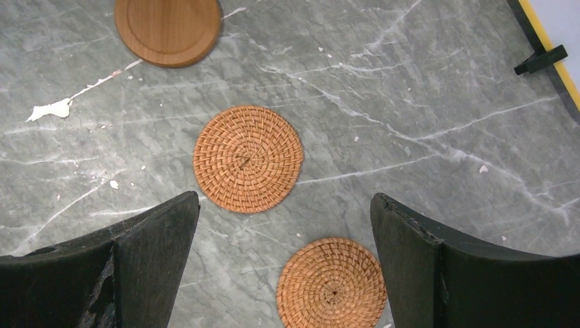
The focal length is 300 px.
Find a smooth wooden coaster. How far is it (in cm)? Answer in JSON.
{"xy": [167, 29], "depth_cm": 26.3}
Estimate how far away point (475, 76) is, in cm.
30.8
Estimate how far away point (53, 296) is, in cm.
6.2
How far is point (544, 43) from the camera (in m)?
0.29
